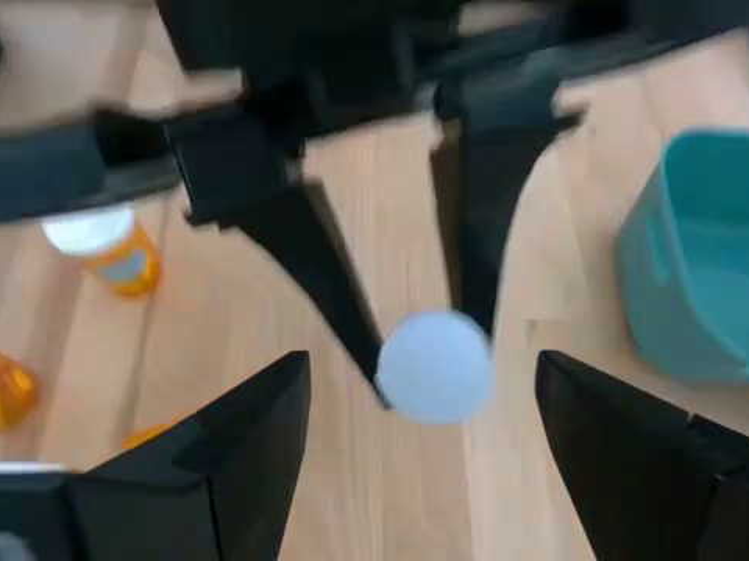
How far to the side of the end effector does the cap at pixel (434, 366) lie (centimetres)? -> It comes to 0.3 centimetres right.
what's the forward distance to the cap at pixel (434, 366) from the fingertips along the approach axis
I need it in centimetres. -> Close to 0.7 centimetres.
